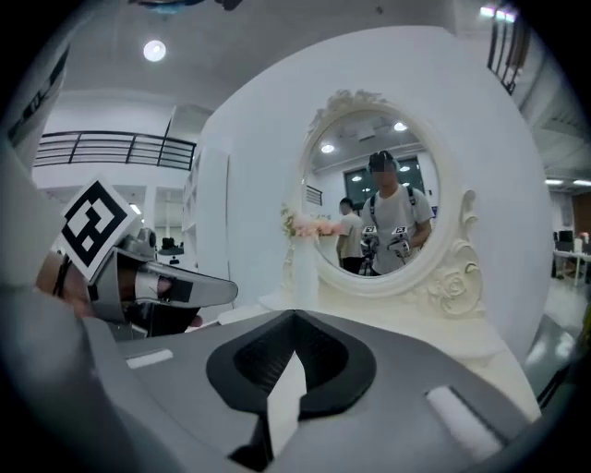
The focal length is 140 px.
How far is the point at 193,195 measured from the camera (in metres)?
1.08

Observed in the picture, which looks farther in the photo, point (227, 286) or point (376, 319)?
point (376, 319)

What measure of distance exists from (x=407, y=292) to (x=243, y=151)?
1233 millimetres

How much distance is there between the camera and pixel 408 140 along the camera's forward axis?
29.6 centimetres

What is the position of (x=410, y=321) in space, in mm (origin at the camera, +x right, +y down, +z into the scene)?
(304, 214, 272)

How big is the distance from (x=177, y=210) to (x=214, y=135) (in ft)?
8.95

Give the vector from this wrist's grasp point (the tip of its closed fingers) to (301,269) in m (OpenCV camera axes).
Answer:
(0.028, 0.040, 0.322)

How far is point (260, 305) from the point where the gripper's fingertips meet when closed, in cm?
46.8

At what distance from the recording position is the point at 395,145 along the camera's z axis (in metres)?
0.33

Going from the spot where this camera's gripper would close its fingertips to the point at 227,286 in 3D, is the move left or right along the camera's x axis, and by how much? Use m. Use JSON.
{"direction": "left", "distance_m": 0.067}

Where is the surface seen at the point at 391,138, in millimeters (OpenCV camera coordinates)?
(307, -320, 329)

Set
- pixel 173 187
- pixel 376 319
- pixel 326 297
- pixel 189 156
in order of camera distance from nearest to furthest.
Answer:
pixel 376 319 → pixel 326 297 → pixel 173 187 → pixel 189 156

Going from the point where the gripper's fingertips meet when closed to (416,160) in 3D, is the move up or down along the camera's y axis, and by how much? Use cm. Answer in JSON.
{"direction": "up", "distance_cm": 28.5}

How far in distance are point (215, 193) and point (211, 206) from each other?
0.12 metres

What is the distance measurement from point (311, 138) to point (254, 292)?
2.897ft

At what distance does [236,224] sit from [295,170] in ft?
2.12

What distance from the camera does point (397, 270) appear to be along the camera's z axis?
1.081ft

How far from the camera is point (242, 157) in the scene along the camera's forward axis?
0.93 m

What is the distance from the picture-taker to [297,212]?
430 mm

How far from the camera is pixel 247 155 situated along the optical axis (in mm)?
872

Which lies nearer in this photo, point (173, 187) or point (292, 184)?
point (292, 184)

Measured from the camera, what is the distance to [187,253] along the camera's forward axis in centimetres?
145.2

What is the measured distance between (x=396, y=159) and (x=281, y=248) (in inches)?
22.78

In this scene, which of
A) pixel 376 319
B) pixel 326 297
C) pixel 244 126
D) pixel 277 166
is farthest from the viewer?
pixel 244 126

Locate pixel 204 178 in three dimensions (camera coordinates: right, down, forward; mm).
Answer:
(-732, -494, 966)

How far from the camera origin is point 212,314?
966 mm

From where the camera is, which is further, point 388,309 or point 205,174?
point 205,174
